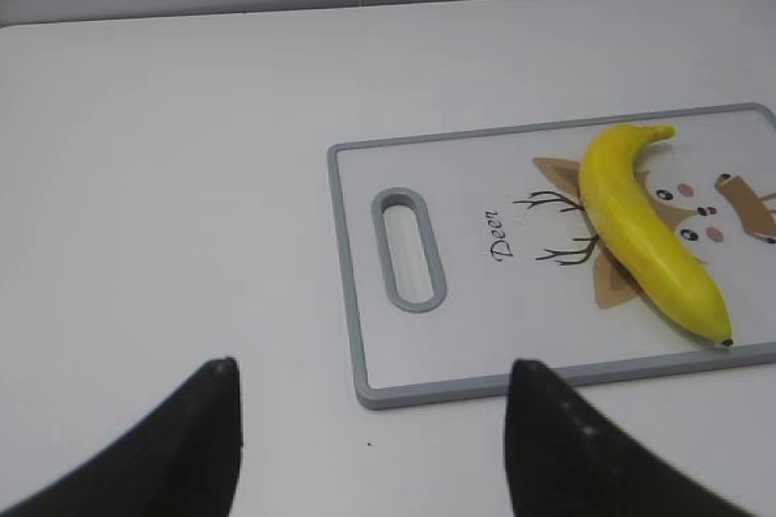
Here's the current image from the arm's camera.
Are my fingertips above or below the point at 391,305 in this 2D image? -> Below.
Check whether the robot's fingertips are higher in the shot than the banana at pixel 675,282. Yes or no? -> No.
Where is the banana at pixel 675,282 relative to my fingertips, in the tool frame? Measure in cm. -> right 18.2, down 8.9, forward 24.4
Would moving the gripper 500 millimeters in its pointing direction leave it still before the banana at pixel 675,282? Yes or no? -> No.
